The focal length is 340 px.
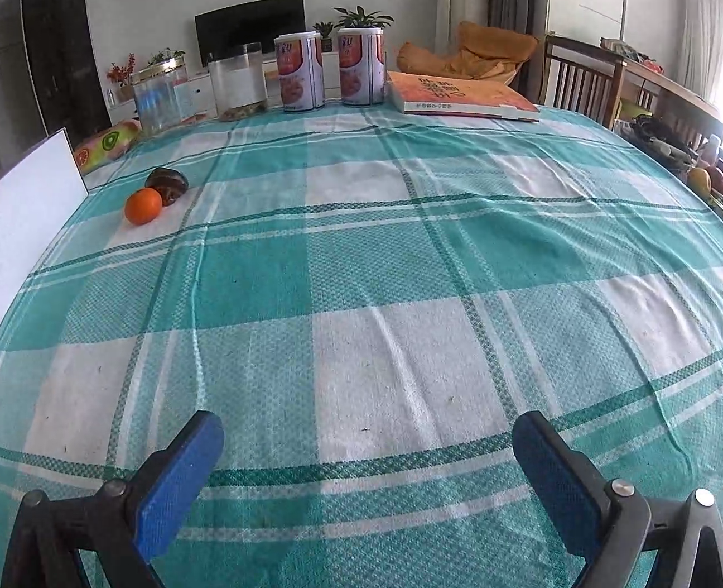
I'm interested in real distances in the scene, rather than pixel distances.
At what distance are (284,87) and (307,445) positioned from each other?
471mm

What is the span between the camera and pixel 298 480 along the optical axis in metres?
0.110

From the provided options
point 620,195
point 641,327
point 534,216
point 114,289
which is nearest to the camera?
point 641,327

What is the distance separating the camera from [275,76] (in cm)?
43.2

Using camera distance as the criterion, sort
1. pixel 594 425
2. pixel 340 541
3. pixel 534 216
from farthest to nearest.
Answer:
pixel 534 216 → pixel 594 425 → pixel 340 541

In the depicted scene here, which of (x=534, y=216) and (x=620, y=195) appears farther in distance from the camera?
(x=620, y=195)

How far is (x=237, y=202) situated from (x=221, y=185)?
0.158 ft

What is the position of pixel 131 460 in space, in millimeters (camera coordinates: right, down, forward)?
(-101, 70, 111)

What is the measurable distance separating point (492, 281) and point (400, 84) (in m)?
0.392

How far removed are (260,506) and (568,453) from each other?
0.339 ft

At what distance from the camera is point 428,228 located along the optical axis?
218 millimetres

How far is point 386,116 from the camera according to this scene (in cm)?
39.8

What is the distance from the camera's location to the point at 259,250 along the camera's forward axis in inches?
8.18

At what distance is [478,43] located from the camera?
5.651ft

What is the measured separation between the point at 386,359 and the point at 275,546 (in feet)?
0.295

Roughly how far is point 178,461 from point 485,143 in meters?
0.377

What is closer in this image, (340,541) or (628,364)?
(340,541)

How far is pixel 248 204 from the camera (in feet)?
0.819

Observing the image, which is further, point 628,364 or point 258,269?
point 258,269

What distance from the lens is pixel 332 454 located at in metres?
0.118

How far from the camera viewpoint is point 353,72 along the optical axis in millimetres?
411

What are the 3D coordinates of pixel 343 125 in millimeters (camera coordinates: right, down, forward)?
(-22, -201, 377)

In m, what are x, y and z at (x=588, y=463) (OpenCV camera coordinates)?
(0.059, 0.043, 0.067)
